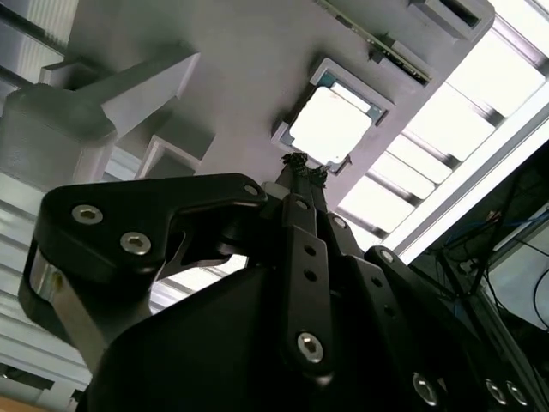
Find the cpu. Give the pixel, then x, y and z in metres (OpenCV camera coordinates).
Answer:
(330,128), at (0.038, -0.050, 0.223)

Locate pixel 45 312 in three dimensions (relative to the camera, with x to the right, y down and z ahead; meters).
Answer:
(-0.055, 0.026, 0.081)

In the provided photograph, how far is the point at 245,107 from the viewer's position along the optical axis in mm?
234

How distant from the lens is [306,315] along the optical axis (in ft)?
0.230

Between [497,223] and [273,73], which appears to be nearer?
[273,73]

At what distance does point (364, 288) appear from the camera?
0.290 feet

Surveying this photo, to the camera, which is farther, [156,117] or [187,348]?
[156,117]

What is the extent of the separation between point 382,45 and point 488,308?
44.37 inches

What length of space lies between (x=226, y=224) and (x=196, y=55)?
152 mm

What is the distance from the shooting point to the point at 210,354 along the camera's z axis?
0.061 metres

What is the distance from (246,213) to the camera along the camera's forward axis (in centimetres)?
10.9

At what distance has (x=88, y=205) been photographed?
78mm

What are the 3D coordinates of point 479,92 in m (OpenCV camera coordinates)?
(0.139, -0.075, 0.226)

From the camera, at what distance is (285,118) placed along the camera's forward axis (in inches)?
9.29

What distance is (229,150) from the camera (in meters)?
0.252

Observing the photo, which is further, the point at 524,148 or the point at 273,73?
the point at 524,148

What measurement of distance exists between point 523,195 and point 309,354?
1.383 m

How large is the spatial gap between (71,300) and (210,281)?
0.268 meters
